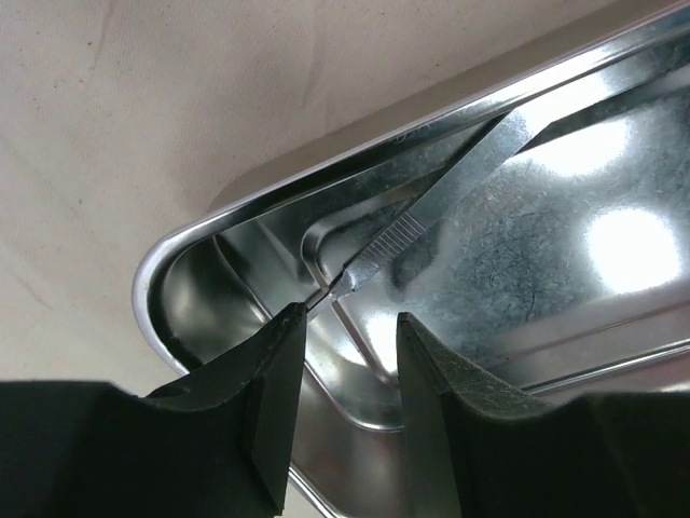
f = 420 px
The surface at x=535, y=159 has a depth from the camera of 126 mm.
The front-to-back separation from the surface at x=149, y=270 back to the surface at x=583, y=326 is 58 mm.
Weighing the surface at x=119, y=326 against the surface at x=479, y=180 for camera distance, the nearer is the surface at x=479, y=180.
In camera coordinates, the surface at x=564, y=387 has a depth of 184 mm.
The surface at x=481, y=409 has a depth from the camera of 61 mm.
